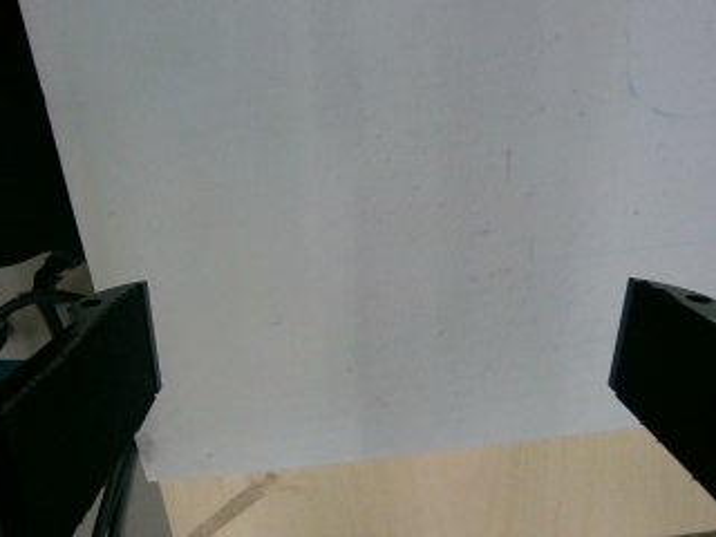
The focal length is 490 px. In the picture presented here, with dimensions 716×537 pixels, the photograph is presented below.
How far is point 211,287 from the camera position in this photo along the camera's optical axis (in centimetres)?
27.2

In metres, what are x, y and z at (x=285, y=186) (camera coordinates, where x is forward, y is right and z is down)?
(0.260, -0.039, -0.044)

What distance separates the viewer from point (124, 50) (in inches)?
9.22

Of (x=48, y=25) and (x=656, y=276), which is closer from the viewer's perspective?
(x=48, y=25)

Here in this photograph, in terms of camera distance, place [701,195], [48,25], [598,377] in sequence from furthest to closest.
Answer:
[598,377] > [701,195] > [48,25]

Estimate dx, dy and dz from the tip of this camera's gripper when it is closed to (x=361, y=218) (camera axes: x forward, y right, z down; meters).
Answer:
(0.156, -0.001, -0.034)

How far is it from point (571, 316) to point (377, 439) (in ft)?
0.46

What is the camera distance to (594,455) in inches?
13.99

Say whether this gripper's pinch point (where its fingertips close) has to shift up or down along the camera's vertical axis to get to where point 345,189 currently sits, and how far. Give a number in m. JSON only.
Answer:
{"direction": "up", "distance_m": 0.049}

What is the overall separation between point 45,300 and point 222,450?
2.180 feet

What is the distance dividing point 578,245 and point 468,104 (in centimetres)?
10.3

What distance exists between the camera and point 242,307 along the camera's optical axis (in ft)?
0.91

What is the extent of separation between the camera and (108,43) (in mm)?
233

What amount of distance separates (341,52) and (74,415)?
22.1cm

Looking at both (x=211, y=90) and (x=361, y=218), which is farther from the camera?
(x=361, y=218)

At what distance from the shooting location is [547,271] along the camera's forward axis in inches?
11.35

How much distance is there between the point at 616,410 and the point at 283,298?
225 millimetres

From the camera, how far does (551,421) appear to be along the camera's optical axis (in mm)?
319

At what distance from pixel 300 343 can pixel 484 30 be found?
195mm

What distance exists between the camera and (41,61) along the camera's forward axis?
232mm

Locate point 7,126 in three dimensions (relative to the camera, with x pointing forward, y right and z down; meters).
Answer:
(0.309, -0.234, -0.095)

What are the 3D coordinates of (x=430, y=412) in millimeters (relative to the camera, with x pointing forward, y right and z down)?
(309, 45, 91)

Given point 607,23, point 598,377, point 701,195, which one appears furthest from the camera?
point 598,377

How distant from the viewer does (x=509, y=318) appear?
0.967 ft

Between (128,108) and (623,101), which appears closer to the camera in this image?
(128,108)

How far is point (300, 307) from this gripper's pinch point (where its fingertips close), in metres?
0.17

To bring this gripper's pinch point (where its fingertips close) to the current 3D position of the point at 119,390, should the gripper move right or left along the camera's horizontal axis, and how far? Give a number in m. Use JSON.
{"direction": "left", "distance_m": 0.044}
